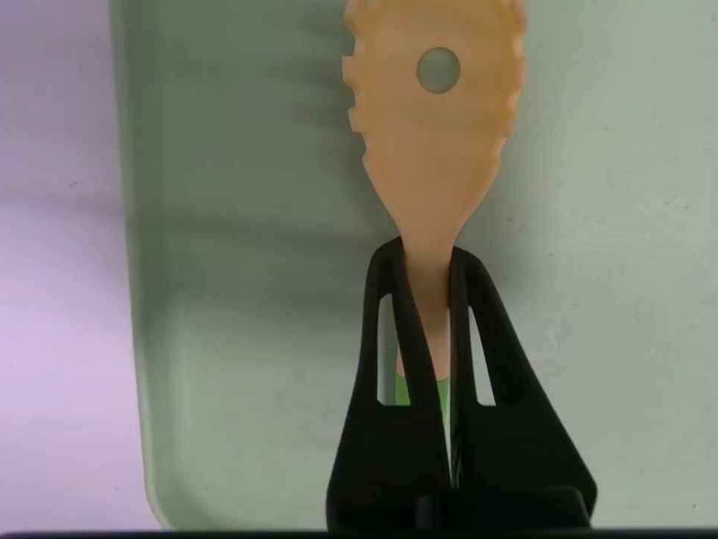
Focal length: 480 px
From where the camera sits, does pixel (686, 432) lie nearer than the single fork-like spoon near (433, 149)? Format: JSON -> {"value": false}
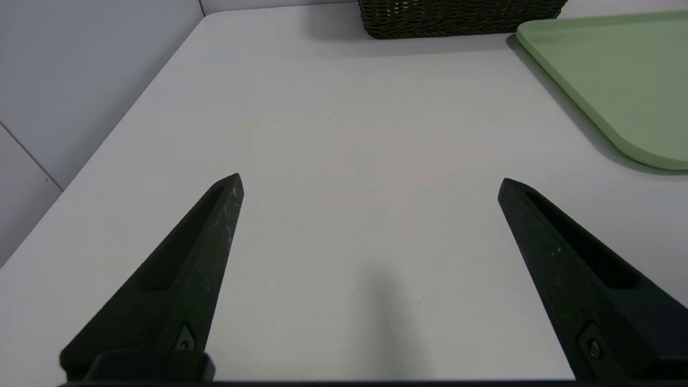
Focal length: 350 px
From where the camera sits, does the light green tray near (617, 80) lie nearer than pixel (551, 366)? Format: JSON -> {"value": false}
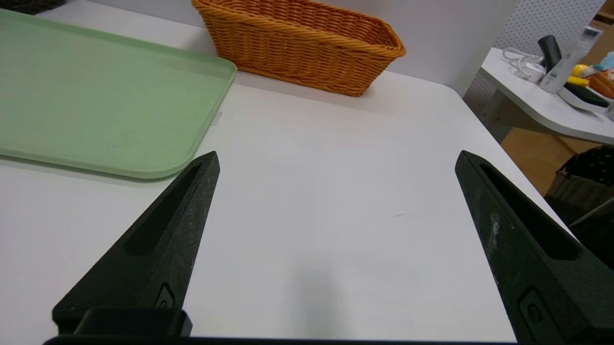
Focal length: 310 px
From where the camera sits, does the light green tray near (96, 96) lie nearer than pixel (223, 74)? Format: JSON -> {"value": true}
